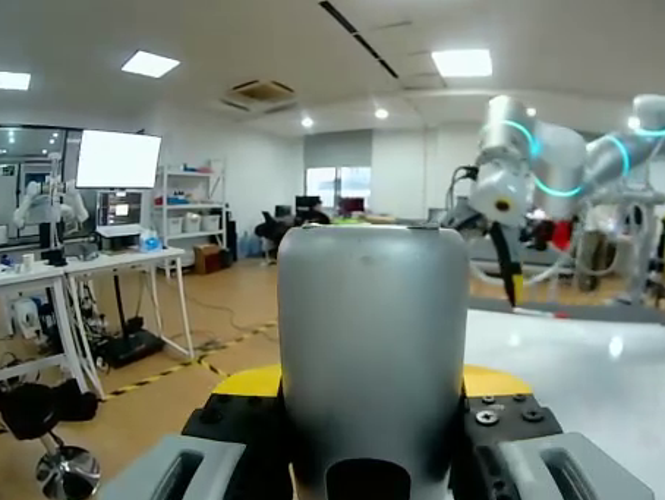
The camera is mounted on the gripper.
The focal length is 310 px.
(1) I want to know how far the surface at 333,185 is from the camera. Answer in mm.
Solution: 5663
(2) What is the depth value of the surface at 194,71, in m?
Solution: 3.028
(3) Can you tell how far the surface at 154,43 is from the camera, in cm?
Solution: 223.9
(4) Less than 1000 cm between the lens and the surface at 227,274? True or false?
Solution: true
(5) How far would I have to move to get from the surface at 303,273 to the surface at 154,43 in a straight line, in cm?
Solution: 351.4
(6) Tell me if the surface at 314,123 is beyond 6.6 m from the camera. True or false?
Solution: false
